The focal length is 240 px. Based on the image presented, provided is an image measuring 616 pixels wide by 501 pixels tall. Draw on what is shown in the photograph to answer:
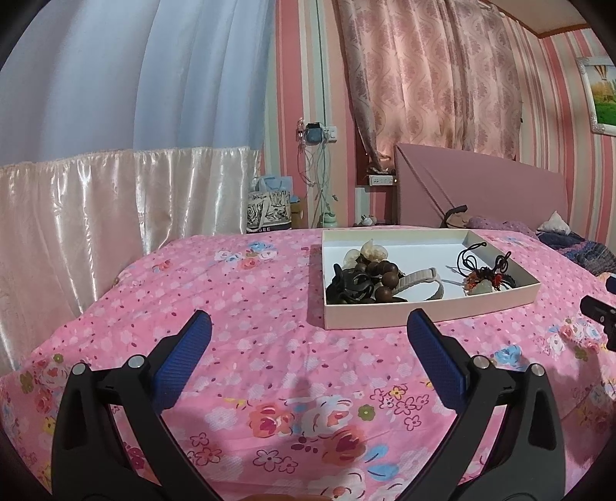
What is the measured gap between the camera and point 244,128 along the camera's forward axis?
0.768 metres

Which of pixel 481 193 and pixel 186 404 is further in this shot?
pixel 481 193

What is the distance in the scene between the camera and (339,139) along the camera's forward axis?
1.277 meters

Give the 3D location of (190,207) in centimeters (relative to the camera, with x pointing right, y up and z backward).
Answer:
(-34.8, 11.3, -63.8)

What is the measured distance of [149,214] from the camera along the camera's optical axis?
18.41 inches

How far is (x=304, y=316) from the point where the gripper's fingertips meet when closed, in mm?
146

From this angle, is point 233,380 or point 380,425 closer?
point 380,425

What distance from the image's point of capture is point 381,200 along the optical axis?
1.392 meters

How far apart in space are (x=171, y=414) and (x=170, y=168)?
1.678 feet

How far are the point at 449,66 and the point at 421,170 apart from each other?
786 mm

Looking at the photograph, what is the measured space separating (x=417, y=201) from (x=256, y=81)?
1.049 meters

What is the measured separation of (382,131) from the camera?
1244 mm

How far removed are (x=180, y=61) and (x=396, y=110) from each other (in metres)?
1.188

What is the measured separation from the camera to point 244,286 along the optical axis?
329mm

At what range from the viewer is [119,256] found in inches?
14.03

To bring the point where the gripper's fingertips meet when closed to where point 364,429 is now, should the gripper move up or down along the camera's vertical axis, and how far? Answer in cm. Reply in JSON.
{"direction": "down", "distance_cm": 9.9}

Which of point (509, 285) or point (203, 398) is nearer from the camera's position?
point (203, 398)

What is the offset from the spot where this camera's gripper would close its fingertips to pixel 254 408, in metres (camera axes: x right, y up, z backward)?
(-0.042, -0.095, -0.023)

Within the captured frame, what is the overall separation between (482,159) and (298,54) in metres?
1.370

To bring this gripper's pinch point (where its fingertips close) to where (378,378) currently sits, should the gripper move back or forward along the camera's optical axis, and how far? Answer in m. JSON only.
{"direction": "forward", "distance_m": 0.048}

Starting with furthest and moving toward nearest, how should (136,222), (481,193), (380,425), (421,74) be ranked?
1. (481,193)
2. (421,74)
3. (136,222)
4. (380,425)

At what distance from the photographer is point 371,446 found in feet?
0.384

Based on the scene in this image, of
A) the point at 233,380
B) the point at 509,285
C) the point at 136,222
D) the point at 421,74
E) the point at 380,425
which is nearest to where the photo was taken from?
the point at 380,425

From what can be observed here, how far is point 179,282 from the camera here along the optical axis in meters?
0.329

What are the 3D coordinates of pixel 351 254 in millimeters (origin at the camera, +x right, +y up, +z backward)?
(64, -13, -347)

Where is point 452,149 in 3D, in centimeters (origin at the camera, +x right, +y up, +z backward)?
(91.3, 60.8, -121.7)

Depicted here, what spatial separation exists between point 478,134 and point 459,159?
1.059 ft
